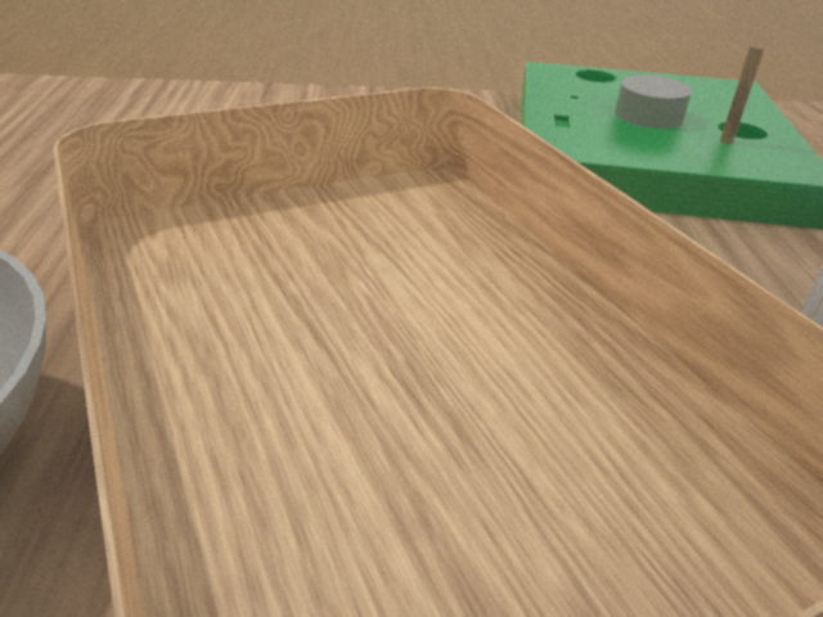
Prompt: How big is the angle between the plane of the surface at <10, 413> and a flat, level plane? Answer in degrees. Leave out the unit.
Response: 75

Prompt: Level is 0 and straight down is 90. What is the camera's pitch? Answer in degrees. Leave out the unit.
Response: 36

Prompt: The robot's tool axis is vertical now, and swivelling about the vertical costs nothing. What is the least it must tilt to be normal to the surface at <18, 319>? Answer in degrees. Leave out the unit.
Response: 66

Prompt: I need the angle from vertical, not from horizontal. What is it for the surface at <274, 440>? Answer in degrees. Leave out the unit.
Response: 90

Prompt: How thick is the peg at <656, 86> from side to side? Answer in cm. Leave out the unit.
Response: 4.5

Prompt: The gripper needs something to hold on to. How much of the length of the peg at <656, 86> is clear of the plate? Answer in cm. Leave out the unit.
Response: 2.0

